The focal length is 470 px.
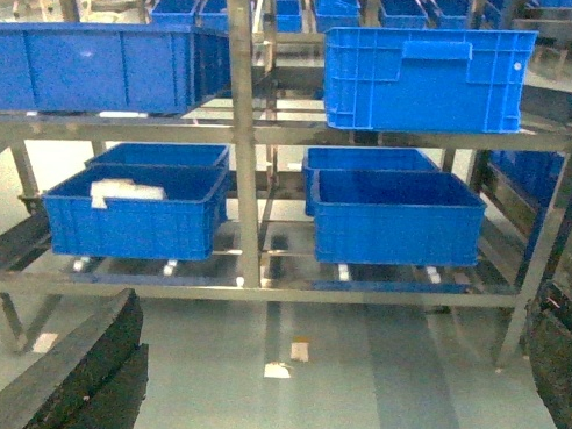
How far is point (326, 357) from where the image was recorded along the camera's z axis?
131.9 cm

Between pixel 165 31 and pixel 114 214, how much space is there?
0.500 m

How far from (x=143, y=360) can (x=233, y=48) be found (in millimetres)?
816

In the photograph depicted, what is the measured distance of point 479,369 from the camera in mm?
1281

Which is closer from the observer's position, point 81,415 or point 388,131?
point 81,415

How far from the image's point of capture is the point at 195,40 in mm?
971

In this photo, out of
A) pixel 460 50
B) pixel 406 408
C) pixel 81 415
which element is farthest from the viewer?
pixel 406 408

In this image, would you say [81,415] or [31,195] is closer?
[81,415]

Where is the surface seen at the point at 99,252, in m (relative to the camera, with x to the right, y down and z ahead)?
(-0.490, 0.101, 1.251)

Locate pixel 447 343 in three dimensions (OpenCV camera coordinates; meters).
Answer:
(0.468, 0.376, 1.359)

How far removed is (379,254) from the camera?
1220 millimetres

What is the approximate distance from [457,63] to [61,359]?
0.774 meters

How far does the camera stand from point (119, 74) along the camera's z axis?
95.0cm

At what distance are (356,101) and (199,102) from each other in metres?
0.418

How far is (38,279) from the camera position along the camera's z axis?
118.6 centimetres

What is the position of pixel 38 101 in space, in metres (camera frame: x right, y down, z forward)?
(-0.515, -0.236, 0.983)

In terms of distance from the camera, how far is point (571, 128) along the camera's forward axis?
906 mm

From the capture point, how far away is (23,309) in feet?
4.870

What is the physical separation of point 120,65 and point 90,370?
96.7 centimetres

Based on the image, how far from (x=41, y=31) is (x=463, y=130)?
0.823m

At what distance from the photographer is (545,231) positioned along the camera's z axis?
1014 millimetres

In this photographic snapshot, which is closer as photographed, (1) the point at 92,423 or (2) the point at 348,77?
(1) the point at 92,423

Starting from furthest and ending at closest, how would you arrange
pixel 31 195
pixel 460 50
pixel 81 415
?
1. pixel 31 195
2. pixel 460 50
3. pixel 81 415
